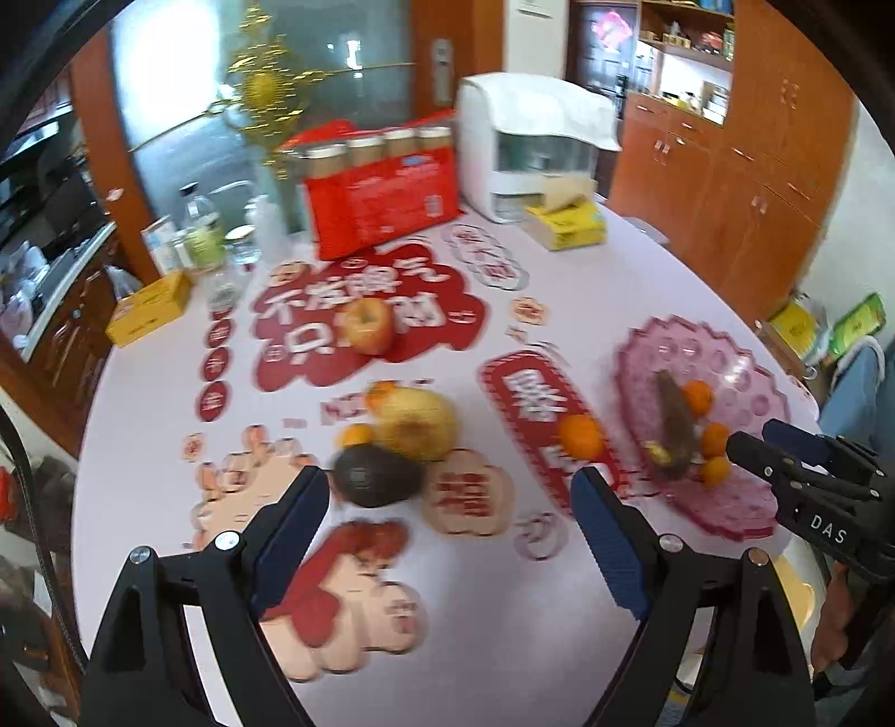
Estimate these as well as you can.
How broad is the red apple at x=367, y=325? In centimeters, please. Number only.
6.7
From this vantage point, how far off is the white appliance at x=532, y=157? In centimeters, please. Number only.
51.7
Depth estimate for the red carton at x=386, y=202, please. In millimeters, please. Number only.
511
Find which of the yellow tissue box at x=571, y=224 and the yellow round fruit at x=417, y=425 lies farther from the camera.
yellow tissue box
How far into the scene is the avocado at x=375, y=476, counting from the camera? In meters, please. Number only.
0.268
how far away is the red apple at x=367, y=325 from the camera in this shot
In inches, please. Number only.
14.7
